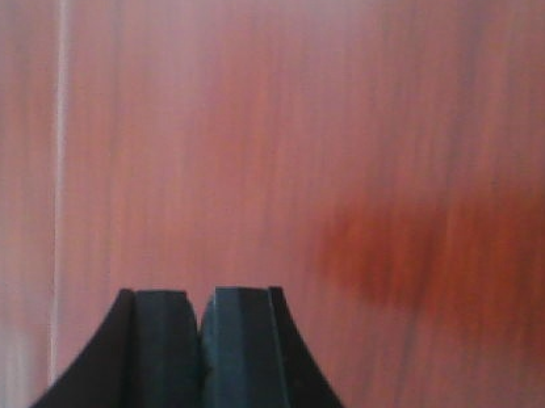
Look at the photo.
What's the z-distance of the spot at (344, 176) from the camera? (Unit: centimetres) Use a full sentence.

The camera sees the spot at (344, 176) at a depth of 13.9 centimeters.

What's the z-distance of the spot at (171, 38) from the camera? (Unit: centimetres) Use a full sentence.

The camera sees the spot at (171, 38) at a depth of 15.3 centimeters.

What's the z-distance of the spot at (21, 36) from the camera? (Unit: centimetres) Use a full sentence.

The camera sees the spot at (21, 36) at a depth of 17.7 centimeters.

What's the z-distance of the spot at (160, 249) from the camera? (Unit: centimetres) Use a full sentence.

The camera sees the spot at (160, 249) at a depth of 16.7 centimeters.

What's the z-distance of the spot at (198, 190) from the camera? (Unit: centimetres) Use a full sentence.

The camera sees the spot at (198, 190) at a depth of 15.8 centimeters.

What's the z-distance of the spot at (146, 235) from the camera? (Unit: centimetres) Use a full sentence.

The camera sees the spot at (146, 235) at a depth of 16.9 centimeters.

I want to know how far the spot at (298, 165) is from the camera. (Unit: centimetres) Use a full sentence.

The distance from the camera to the spot at (298, 165) is 14.4 centimeters.

